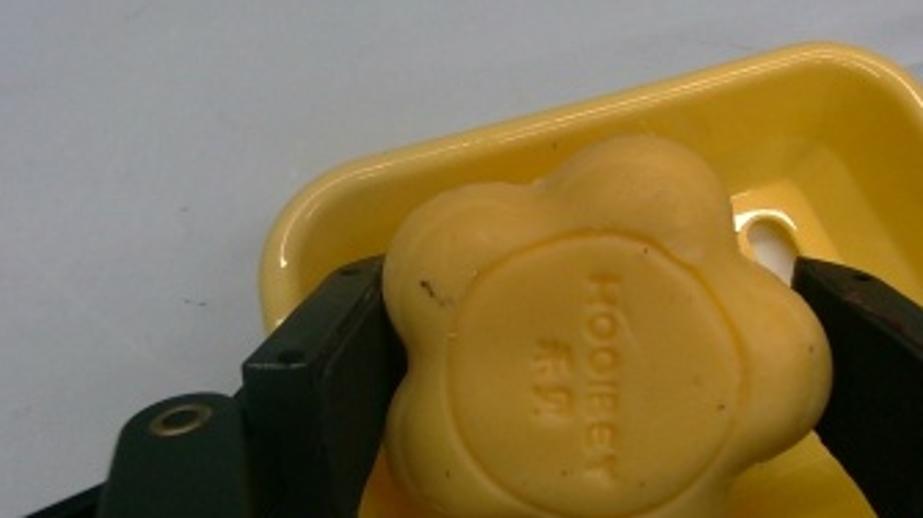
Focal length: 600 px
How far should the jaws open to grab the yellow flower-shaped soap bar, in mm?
Close to 52 mm.

